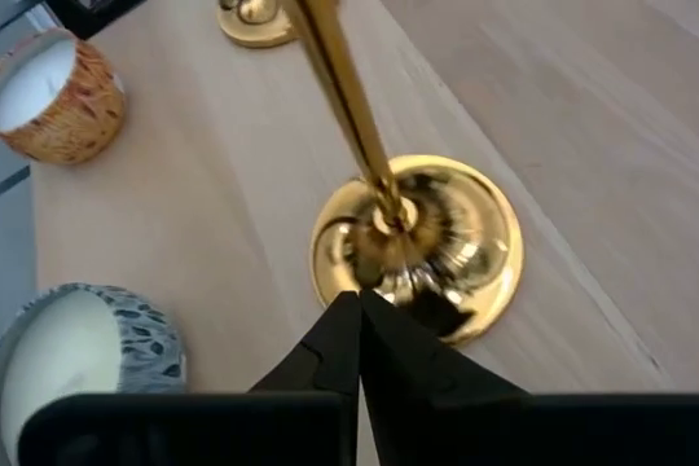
Width across the leaf-patterned candle pot at (52, 102), please.
Answer:
69 mm
In three-dimensional space, how far apart are the leaf-patterned candle pot at (52, 102) and the candle stick holder at (414, 240)?
Answer:
162 mm
Which one is less deep in the scene, the candle stick holder at (414, 240) or the leaf-patterned candle pot at (52, 102)?
Answer:
The candle stick holder
